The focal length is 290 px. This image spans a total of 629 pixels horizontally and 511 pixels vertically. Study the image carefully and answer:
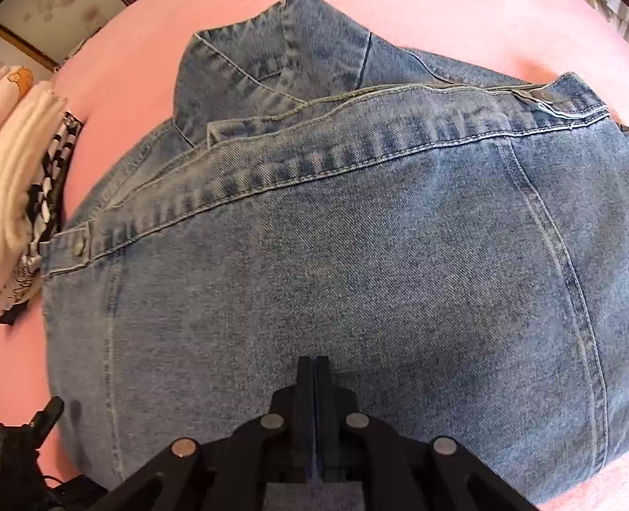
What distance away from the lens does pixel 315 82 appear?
159mm

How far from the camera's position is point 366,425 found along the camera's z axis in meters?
0.07

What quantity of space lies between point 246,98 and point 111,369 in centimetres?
21.0

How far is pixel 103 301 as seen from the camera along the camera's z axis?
16.2 centimetres

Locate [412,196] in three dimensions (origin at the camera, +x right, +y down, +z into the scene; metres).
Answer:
(0.049, -0.031, 0.136)

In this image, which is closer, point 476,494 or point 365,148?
point 476,494

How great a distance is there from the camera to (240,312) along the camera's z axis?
5.36 inches

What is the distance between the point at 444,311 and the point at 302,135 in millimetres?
122

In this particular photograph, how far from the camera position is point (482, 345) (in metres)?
0.11

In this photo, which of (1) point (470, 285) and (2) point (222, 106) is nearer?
(1) point (470, 285)

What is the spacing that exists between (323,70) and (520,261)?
0.16 m

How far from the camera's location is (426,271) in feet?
0.41

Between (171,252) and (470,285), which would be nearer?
(470,285)

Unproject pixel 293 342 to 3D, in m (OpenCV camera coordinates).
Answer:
(-0.010, 0.040, 0.126)

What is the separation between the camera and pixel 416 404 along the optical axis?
0.10 metres

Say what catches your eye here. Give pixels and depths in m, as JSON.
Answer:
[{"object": "denim jacket", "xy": [357, 271], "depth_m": 0.132}]

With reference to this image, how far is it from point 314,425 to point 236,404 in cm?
6.1

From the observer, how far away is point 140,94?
25.1 cm
